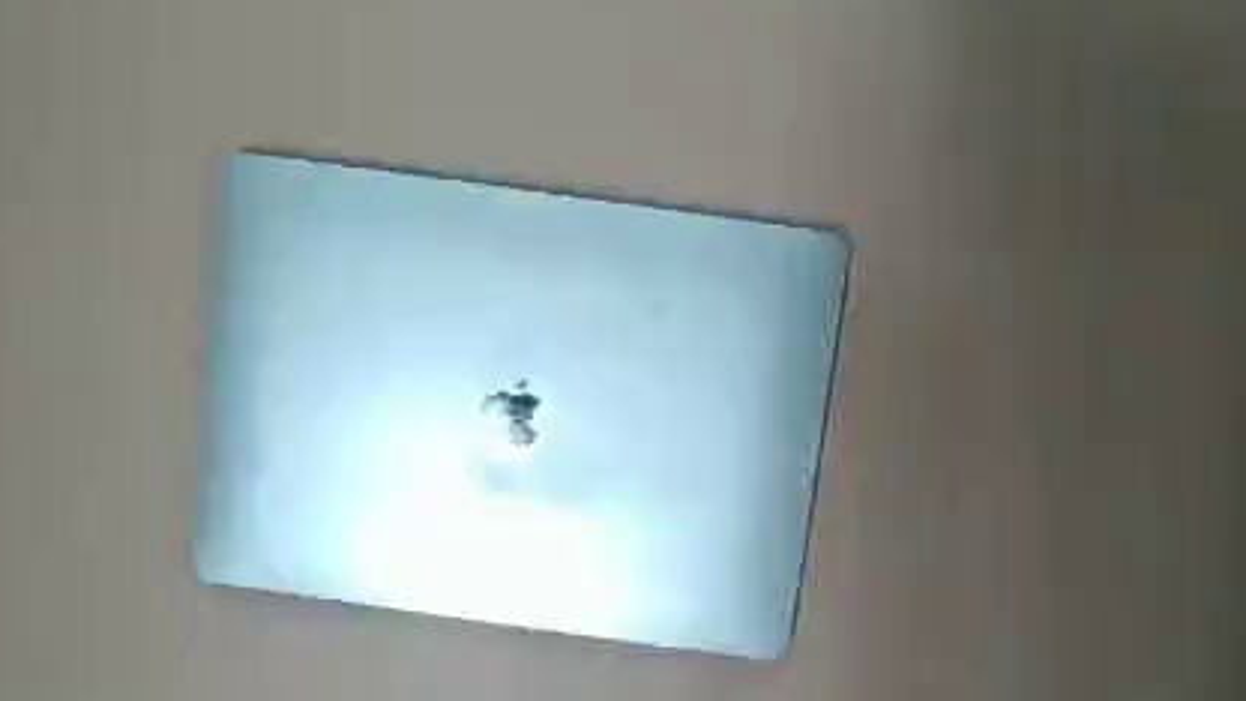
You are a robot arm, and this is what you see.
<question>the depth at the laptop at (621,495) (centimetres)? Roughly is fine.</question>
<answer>~58 centimetres</answer>
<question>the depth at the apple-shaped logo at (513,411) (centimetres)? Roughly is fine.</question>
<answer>~58 centimetres</answer>
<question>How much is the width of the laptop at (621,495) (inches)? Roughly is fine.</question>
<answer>~9 inches</answer>
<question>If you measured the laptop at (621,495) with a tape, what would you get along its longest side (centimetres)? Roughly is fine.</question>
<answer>~31 centimetres</answer>
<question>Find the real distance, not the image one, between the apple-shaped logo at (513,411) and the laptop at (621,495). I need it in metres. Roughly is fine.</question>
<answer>~0.07 metres</answer>
